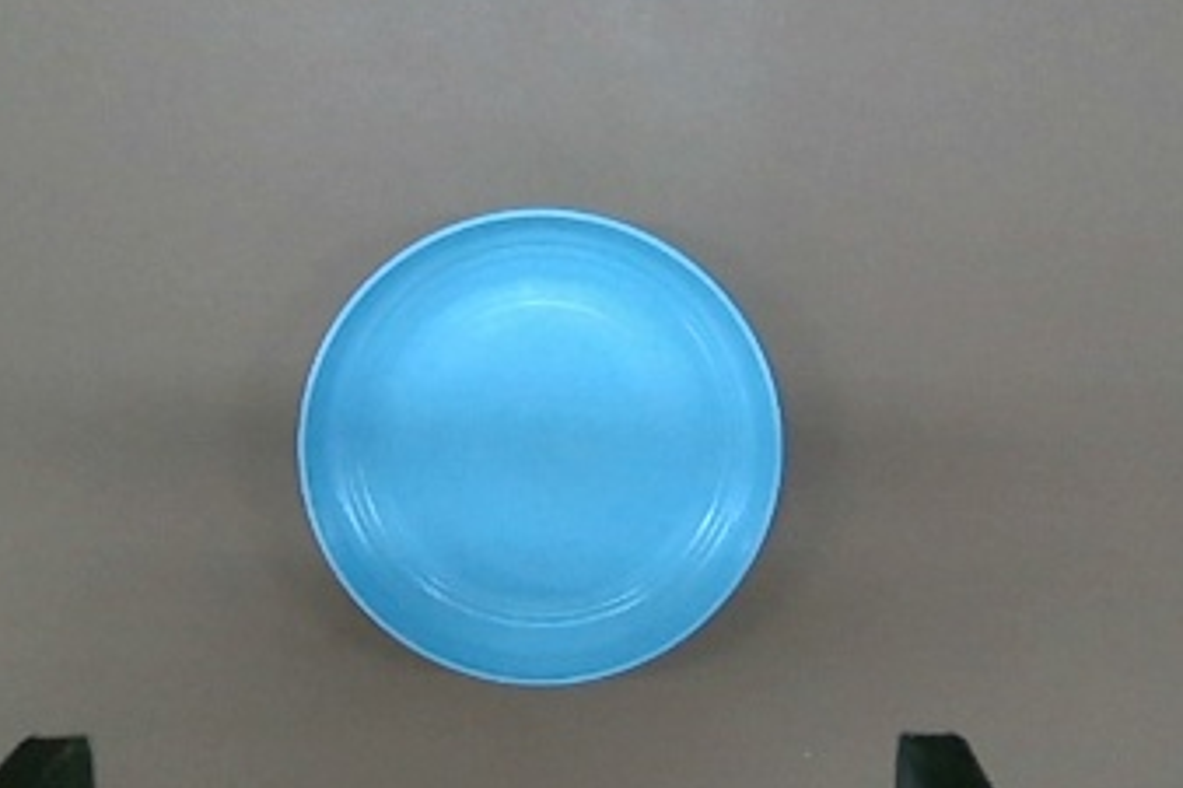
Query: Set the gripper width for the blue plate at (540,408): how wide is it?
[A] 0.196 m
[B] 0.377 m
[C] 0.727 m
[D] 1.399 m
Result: [A]
